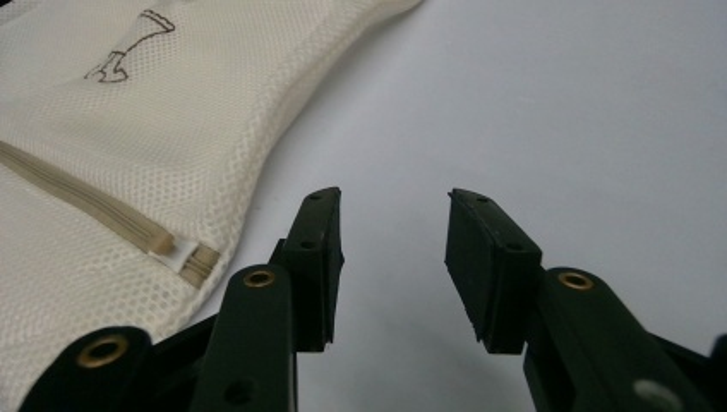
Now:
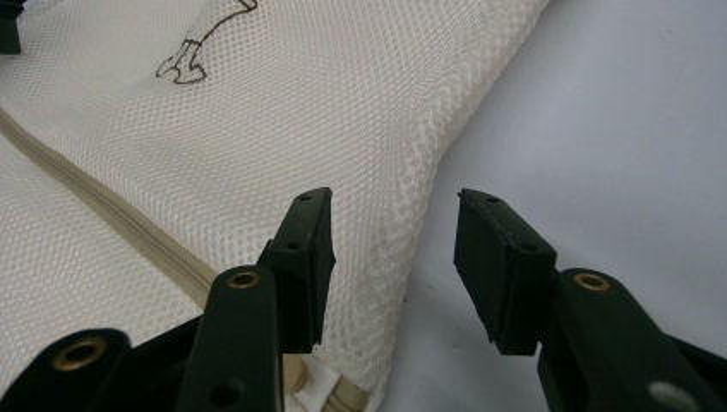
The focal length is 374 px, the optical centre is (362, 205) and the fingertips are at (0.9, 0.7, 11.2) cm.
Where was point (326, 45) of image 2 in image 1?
[225, 55]
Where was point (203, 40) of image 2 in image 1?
[127, 51]
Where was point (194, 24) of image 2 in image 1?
[120, 41]
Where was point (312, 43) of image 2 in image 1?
[215, 54]
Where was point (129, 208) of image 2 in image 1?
[50, 167]
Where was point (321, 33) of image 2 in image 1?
[222, 47]
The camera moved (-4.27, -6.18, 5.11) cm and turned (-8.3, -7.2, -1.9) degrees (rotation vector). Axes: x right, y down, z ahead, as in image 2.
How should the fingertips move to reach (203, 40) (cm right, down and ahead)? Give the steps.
In image 1: (127, 51)
Lens distortion: small
With the camera's turn undone = (127, 51) rotated by (8.3, 7.2, 1.9) degrees = (180, -11)
Shift in y = -11 - 40 = -51 px
Pixels from centre = -11 - 205 = -216 px
Depth = (focal length * move down - pixels from centre * move ahead) / shift = (374 * (-6.18) - (-216) * 5.11) / (-51) = (-2311.32 - (-1103.76)) / (-51) = -1207.56 / (-51) = 23.7 cm
Right of the camera ~ -10.2 cm
Down from the camera ~ -10.6 cm
Offset = (right, down, depth) - fingertips = (-10.2, -10.6, 23.7) - (0.9, 0.7, 11.2) = (-11.1, -11.3, 12.5) cm
Between the fingers? no
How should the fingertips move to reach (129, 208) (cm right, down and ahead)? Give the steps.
In image 1: (50, 167)
Lens distortion: small
With the camera's turn undone = (50, 167) rotated by (8.3, 7.2, 1.9) degrees = (118, 108)
Shift in y = 108 - 208 = -100 px
Pixels from centre = 108 - 205 = -97 px
Depth = (focal length * move down - pixels from centre * move ahead) / shift = (374 * (-6.18) - (-97) * 5.11) / (-100) = (-2311.32 - (-495.67)) / (-100) = -1815.65 / (-100) = 18.2 cm
Right of the camera = (x - centre x) * depth / focal length = (129 - 362) * 18.2 / 374 = -11.3 cm
Down from the camera = (y - centre y) * depth / focal length = (208 - 205) * 18.2 / 374 = 0.1 cm
Offset = (right, down, depth) - fingertips = (-11.3, 0.1, 18.2) - (0.9, 0.7, 11.2) = (-12.2, -0.6, 7.0) cm
Between the fingers? no
